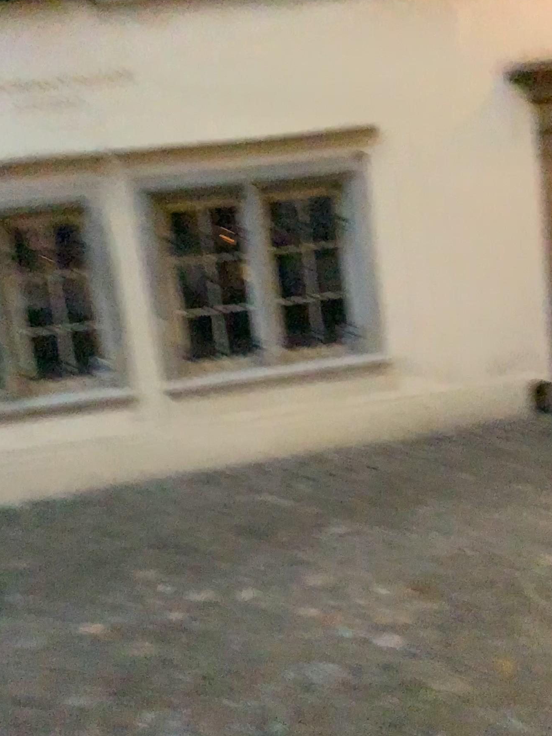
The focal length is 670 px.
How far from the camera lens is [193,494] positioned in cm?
463

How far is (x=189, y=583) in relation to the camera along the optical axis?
3.10 meters

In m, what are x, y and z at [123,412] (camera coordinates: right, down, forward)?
(-1.14, 0.33, 4.99)

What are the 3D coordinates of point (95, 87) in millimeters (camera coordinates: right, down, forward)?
(-1253, -1942, 4658)

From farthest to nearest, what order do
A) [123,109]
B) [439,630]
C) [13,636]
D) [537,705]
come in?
[123,109] > [13,636] > [439,630] > [537,705]

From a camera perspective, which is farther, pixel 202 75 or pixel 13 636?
pixel 202 75

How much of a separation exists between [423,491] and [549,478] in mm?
772

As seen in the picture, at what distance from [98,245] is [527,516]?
3317 mm

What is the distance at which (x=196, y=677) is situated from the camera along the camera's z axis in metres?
2.35

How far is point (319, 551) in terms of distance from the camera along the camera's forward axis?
3.29 metres

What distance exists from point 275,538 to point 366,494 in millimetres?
813

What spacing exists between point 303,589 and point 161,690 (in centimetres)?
77

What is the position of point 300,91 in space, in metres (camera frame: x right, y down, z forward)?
(0.18, -2.01, 4.86)

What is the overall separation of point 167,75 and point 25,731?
415cm

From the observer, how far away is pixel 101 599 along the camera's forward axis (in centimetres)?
302

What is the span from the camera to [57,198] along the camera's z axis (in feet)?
15.5

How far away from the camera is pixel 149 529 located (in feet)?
12.4

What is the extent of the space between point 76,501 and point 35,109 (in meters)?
2.79

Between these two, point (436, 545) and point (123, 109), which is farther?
point (123, 109)

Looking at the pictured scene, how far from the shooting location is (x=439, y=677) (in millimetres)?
2097

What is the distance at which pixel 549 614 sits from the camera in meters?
2.49

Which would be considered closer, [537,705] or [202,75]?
[537,705]

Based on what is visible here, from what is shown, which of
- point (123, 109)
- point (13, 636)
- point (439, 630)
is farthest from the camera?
point (123, 109)
